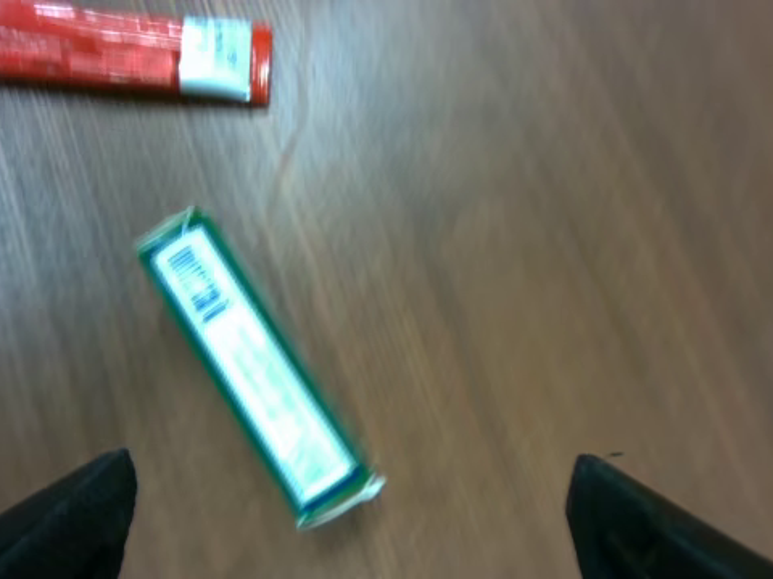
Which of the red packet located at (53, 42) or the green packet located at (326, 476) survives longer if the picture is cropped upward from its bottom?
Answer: the red packet
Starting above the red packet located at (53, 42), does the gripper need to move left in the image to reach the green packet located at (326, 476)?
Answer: no
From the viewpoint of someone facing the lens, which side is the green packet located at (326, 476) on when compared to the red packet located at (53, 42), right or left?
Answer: left
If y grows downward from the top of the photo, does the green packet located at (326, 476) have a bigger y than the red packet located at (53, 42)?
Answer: yes
